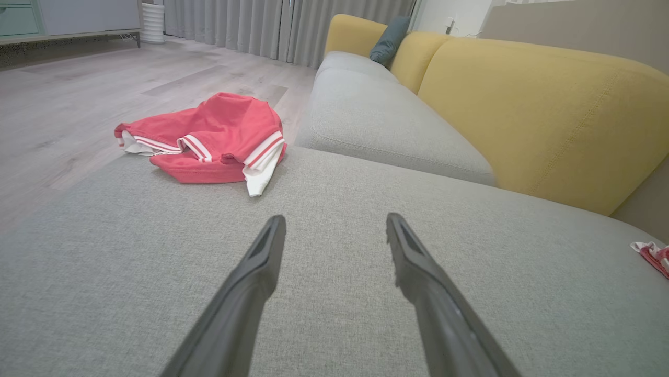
Guess how far the surface at (430, 170) is from the lens.
Roughly 66.9 centimeters from the viewpoint.

What is the distance between the camera and the surface at (494, 82)?
Depth: 86.3 centimeters.

Tell me the distance between the camera and the surface at (557, 211).
Depth: 46.2 centimeters.

Can you tell how far the surface at (614, 308) is from the camera?
The camera is 26.9 centimeters from the surface at (614, 308).

Which is further off, the surface at (135, 126) or the surface at (299, 75)?
It would be the surface at (299, 75).

Distance of the surface at (65, 102) from the lens?
The depth is 118.2 centimeters.

Please compute the straight-line distance between the surface at (614, 308) and the surface at (557, 211).
They're about 24.0 centimeters apart.

